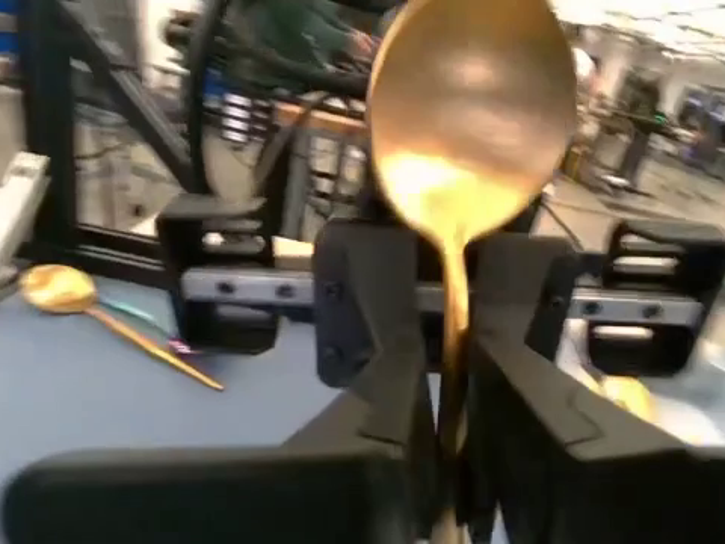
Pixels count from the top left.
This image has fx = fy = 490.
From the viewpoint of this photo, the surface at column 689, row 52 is 4.075 m away.
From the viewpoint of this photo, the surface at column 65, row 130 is 0.454 m away.
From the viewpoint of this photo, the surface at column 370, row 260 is 0.140 m away.
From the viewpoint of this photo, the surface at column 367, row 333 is 0.146 m away.
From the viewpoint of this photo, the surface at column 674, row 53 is 4.131 m away.
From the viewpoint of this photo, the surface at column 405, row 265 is 0.137 m away.
